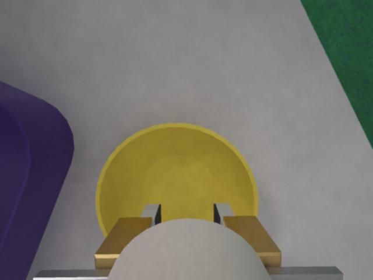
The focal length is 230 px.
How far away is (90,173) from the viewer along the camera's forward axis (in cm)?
20.6

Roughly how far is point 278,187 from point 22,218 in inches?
8.09

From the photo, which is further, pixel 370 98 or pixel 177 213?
pixel 370 98

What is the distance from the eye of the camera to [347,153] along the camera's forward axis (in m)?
0.199

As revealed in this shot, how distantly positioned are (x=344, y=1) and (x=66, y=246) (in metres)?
0.757

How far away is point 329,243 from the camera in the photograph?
0.207 m

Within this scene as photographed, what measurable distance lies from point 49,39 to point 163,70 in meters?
0.101

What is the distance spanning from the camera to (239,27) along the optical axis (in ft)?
0.623

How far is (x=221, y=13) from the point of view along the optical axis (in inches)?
7.45

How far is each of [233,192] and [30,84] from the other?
0.651 ft

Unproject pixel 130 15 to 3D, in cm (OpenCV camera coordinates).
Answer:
(-4.7, -10.5, 19.1)

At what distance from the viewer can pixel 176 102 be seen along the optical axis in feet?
0.648

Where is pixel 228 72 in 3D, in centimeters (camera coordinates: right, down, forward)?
(3.6, -5.7, 19.4)

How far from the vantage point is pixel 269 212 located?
206mm

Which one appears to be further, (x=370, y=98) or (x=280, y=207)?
(x=370, y=98)

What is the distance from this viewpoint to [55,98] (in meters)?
0.200

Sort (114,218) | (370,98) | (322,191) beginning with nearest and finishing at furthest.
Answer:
(114,218) → (322,191) → (370,98)

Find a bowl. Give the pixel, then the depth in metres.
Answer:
(174,176), 0.200 metres
